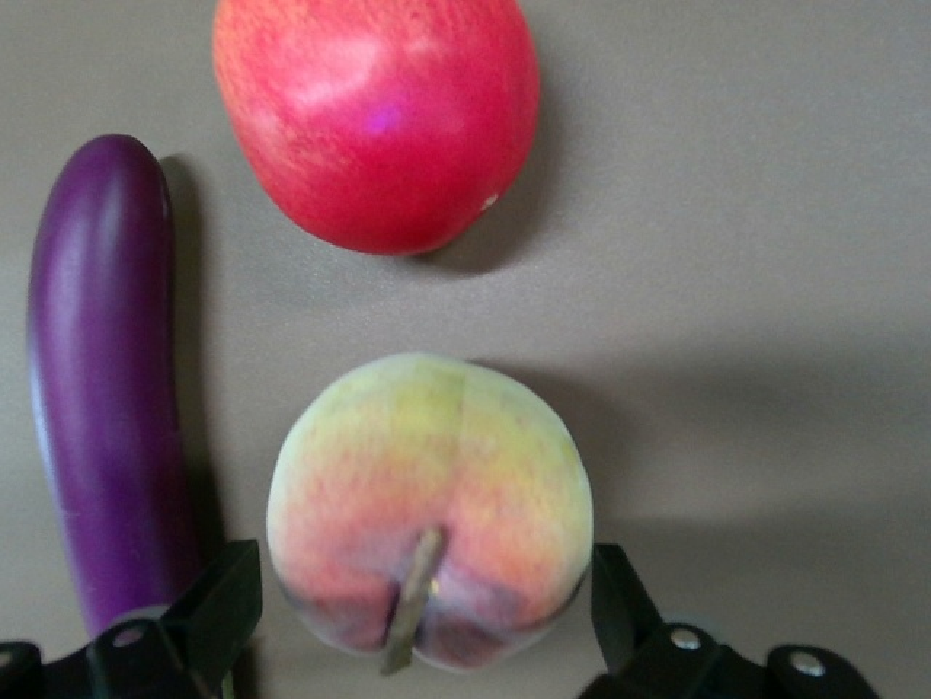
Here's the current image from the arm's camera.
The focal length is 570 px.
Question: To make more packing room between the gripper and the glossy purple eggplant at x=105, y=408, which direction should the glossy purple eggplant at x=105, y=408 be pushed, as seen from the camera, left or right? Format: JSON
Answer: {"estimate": "left"}

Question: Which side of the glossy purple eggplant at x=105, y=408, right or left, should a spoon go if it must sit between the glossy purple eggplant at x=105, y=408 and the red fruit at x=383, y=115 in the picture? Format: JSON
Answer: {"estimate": "right"}

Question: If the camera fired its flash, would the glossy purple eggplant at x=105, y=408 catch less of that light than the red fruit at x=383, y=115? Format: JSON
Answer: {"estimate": "yes"}

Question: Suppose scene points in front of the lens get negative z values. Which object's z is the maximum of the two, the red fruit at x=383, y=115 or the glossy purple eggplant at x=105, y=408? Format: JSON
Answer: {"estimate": "the red fruit"}

